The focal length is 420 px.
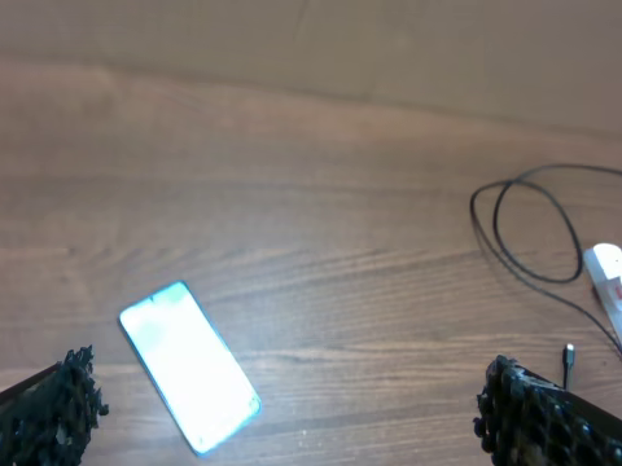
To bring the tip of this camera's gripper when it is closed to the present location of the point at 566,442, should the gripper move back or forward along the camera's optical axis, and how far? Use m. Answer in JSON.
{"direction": "back", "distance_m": 0.019}

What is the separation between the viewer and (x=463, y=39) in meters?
0.59

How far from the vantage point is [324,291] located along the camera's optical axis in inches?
19.73

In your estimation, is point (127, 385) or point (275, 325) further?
point (275, 325)

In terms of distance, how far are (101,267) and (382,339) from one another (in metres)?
0.32

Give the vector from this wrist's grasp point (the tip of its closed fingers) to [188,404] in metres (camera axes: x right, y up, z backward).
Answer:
(-0.112, -0.130, -0.301)

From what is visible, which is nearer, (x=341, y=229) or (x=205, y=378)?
(x=205, y=378)

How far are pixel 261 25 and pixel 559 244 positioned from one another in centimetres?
55.3

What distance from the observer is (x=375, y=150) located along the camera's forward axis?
0.63m

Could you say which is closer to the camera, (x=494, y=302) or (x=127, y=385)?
(x=127, y=385)

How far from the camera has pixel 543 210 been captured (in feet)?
2.29

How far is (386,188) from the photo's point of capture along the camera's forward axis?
0.60 metres

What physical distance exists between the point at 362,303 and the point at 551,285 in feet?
1.04

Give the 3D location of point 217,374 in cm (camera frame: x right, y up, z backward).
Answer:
(-9.4, -14.2, -41.5)

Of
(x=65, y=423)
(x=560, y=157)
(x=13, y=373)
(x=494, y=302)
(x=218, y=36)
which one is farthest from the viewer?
(x=560, y=157)

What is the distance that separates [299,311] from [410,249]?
0.605 ft

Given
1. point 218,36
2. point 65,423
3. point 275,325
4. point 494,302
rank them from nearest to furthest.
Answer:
point 65,423, point 275,325, point 218,36, point 494,302

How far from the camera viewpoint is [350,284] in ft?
1.70

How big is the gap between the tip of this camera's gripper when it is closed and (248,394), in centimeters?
35.2

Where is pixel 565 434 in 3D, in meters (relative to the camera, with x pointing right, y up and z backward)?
(0.045, -0.036, -0.076)

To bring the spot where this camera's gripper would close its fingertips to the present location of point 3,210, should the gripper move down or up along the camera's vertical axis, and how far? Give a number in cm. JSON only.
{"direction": "up", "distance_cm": 5.7}

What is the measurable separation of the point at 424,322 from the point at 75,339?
391 mm

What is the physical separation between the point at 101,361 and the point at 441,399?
372mm

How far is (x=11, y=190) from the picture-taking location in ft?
1.40

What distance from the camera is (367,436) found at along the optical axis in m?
0.45

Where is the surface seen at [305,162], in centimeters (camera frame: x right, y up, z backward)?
(-0.8, 9.6, -57.4)

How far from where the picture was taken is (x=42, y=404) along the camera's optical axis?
0.251ft
